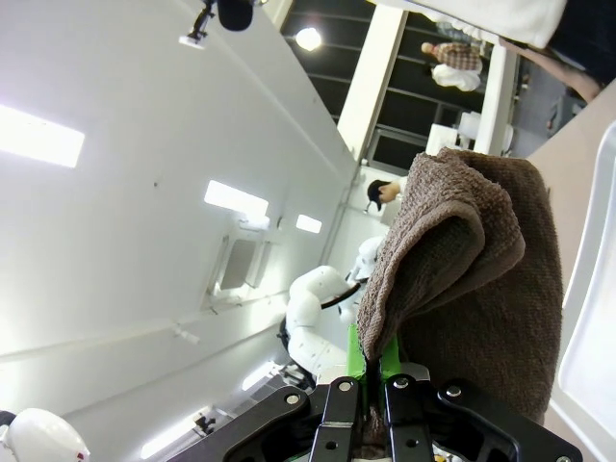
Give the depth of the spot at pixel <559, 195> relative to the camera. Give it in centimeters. 51.3 centimeters
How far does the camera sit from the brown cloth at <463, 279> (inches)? 4.6 inches
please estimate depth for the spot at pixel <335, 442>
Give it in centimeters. 8.1 centimeters
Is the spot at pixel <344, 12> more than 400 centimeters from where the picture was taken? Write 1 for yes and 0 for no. 1
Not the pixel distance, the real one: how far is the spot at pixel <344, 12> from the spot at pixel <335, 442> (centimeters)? 802.0 centimeters
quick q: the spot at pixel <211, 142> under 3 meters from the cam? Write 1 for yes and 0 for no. 1
